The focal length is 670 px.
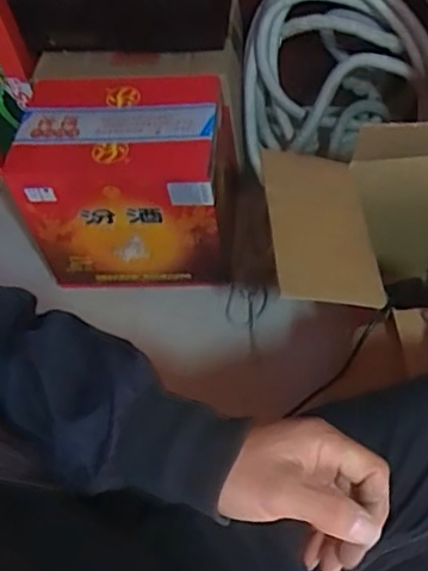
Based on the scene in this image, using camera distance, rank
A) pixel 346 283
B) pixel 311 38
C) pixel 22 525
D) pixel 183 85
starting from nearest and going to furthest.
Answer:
pixel 22 525
pixel 346 283
pixel 183 85
pixel 311 38

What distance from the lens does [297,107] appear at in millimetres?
1286

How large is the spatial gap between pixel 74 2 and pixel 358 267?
2.195 ft

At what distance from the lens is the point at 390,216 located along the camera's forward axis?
113.8 centimetres

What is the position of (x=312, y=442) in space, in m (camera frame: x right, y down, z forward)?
(0.061, 0.097, 0.413)

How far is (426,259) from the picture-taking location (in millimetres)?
1179

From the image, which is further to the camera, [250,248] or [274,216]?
[250,248]

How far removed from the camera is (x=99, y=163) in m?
1.059

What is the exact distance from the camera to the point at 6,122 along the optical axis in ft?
4.305

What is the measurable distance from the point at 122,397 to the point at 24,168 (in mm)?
730

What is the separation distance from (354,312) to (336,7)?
55.0 centimetres

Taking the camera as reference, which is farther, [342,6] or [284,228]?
[342,6]

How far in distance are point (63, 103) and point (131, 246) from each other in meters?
0.262

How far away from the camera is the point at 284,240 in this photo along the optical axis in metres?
0.848

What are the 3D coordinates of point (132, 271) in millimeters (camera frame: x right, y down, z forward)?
(-139, -25, 1198)

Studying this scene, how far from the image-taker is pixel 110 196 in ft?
3.525

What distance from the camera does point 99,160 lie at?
105.9cm

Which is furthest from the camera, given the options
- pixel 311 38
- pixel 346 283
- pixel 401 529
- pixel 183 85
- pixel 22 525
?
pixel 311 38

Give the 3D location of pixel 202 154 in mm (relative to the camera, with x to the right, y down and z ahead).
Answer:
(-17, -202, 1051)

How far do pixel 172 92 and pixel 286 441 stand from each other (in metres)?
0.825

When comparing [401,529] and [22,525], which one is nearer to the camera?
[22,525]

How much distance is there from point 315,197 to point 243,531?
1.462 ft

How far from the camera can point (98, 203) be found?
3.565ft
